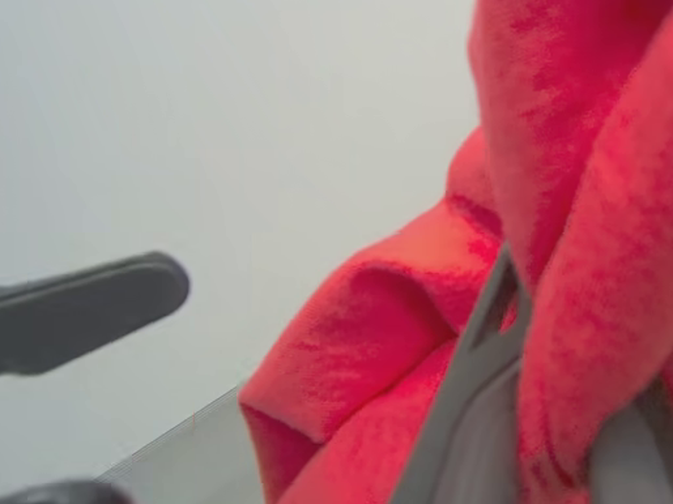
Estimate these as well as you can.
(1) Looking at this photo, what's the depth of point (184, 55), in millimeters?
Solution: 680 millimeters.
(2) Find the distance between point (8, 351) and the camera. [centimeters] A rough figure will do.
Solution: 14 centimeters.
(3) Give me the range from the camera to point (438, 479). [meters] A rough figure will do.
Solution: 0.07 meters.
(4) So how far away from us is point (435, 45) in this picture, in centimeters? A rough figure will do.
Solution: 81 centimeters.
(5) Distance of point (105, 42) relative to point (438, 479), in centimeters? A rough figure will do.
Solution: 66 centimeters.
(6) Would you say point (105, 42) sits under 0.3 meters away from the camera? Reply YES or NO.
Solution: NO.
